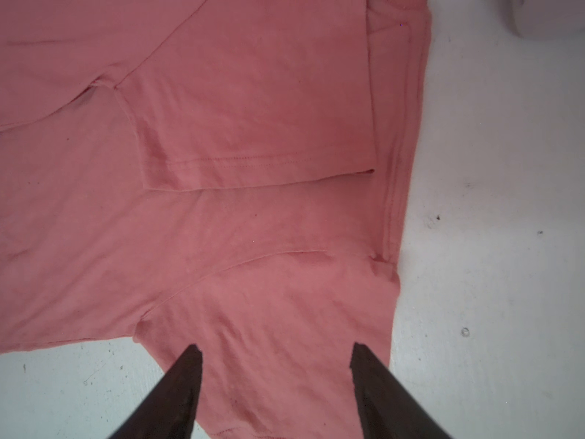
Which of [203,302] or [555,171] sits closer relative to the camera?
[555,171]

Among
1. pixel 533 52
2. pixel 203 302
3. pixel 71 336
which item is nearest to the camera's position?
pixel 533 52

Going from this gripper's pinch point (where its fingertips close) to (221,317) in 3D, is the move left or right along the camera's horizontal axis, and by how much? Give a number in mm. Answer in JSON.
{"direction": "left", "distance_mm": 54}

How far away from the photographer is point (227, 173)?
20.0 centimetres

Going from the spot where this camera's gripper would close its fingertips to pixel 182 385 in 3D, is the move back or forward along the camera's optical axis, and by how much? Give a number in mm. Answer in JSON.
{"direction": "back", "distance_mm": 21}

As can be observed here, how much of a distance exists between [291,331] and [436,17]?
229 mm

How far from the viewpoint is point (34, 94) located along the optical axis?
243 millimetres

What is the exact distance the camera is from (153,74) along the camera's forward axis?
211mm

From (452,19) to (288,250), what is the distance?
0.181m

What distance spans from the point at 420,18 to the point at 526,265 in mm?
162

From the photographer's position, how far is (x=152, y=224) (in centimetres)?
21.7

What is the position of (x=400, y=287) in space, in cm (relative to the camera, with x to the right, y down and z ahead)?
(7.5, 4.5, 17.8)

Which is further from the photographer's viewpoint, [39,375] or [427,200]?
[39,375]

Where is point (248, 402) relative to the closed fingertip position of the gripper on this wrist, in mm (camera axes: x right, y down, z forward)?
(-30, 94, 111)

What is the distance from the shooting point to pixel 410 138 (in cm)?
17.3

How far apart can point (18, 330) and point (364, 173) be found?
0.408 metres

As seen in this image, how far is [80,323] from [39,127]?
0.660 feet

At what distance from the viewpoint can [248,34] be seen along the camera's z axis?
0.193 metres

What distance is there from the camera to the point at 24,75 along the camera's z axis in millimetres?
246

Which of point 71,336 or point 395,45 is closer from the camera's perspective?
point 395,45

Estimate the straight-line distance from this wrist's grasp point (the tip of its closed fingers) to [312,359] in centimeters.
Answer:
11.3

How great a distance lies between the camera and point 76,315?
0.794 ft

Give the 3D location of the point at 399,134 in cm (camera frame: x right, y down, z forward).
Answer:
(7.2, -5.5, 17.5)

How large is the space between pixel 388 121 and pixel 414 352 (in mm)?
151

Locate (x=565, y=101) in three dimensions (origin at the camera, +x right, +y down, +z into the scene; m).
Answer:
(0.158, -0.065, 0.156)

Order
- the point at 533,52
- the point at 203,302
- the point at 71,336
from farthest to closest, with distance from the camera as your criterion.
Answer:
the point at 71,336 → the point at 203,302 → the point at 533,52

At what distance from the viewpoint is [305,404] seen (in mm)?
196
